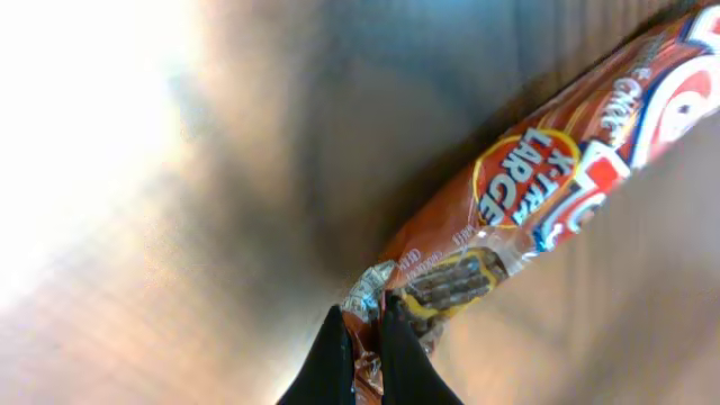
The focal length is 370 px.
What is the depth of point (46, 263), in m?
0.08
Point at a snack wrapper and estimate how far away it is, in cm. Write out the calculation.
Pixel: (519, 201)
Endpoints: (490, 148), (567, 237)
Size in the image = √((567 − 490)² + (237 − 148)²) = 118 px
Actual size ≈ 3.0 cm
Distance from the camera = focal length × actual size / size in the image = 370 × 3.0 / 118 = 9.4 cm
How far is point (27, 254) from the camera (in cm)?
7.6
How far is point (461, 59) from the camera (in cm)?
9.6
